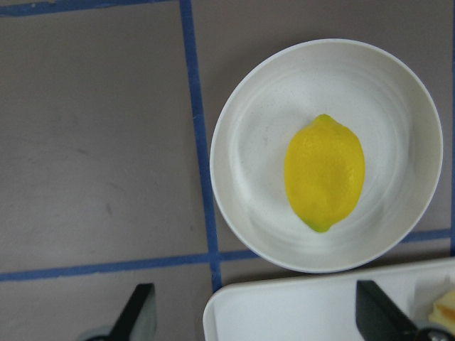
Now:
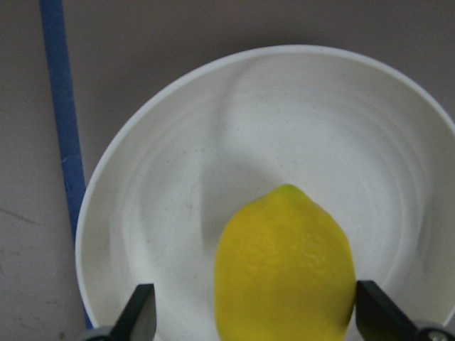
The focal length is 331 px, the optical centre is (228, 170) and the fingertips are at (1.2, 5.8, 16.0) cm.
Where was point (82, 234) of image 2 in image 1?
[213, 154]
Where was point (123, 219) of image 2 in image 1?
[229, 148]
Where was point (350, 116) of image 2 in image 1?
[356, 78]
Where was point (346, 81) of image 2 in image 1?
[351, 57]
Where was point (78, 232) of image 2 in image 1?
[211, 153]
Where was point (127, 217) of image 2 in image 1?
[231, 147]
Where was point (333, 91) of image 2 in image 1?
[344, 64]
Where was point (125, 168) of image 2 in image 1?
[231, 118]
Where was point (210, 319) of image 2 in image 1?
[280, 211]
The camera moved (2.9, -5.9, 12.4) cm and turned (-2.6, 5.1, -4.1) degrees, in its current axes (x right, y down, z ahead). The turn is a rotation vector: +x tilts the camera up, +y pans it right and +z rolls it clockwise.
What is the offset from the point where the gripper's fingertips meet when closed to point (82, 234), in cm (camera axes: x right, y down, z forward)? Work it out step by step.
Same point in image 1: (213, 154)
Lens distortion: small
Without the rotation = (213, 154) rotated by (2.6, -5.1, 4.1) degrees = (185, 137)
Shift in x = 185 - 82 = 103 px
Pixels from centre = 185 - 228 = -43 px
Depth = (focal length * move right - pixels from centre * move ahead) / shift = (331 * 2.9 - (-43) * 12.4) / 103 = (959.9 - (-533.2)) / 103 = 1493.1 / 103 = 14.5 cm
Right of the camera = (x - centre x) * depth / focal length = (82 - 228) * 14.5 / 331 = -6.4 cm
Down from the camera = (y - centre y) * depth / focal length = (234 - 170) * 14.5 / 331 = 2.8 cm
From the fingertips = (right, down, depth) - fingertips = (-6.4, 2.8, 14.5) - (1.2, 5.8, 16.0) = (-7.6, -3.0, -1.5) cm
Is that point where the fingertips would close? no
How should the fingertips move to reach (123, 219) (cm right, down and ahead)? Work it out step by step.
Same point in image 1: (229, 148)
Lens distortion: small
Without the rotation = (229, 148) rotated by (2.6, -5.1, 4.1) degrees = (202, 132)
Shift in y = 132 - 219 = -87 px
Pixels from centre = 132 - 170 = -38 px
Depth = (focal length * move down - pixels from centre * move ahead) / shift = (331 * (-5.9) - (-38) * 12.4) / (-87) = (-1952.9 - (-471.2)) / (-87) = -1481.7 / (-87) = 17.0 cm
Right of the camera = (x - centre x) * depth / focal length = (123 - 228) * 17.0 / 331 = -5.4 cm
Down from the camera = (y - centre y) * depth / focal length = (219 - 170) * 17.0 / 331 = 2.5 cm
From the fingertips = (right, down, depth) - fingertips = (-5.4, 2.5, 17.0) - (1.2, 5.8, 16.0) = (-6.6, -3.3, 1.0) cm
Is that point where the fingertips would close? no
